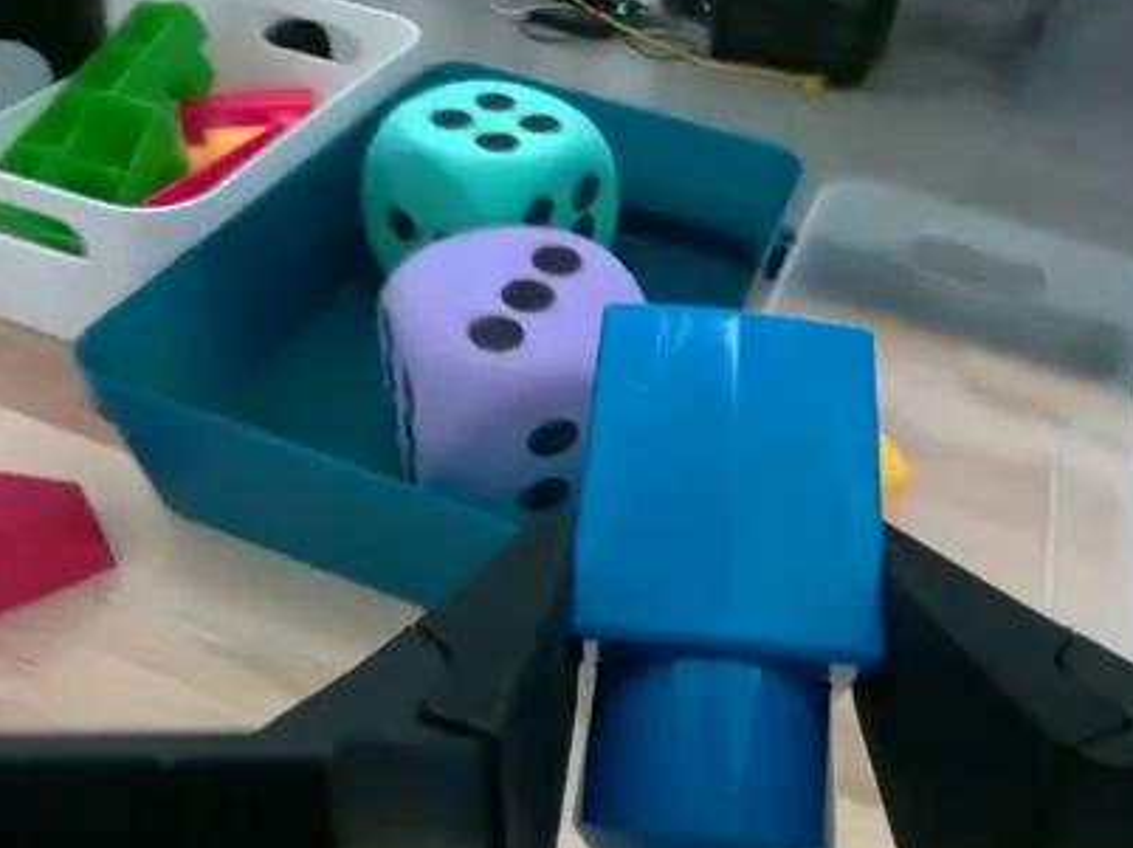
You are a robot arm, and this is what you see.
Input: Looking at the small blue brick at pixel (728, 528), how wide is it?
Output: 3.0 cm
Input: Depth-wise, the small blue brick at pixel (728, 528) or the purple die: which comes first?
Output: the small blue brick
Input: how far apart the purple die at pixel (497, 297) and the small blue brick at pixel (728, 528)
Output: 20.6 cm
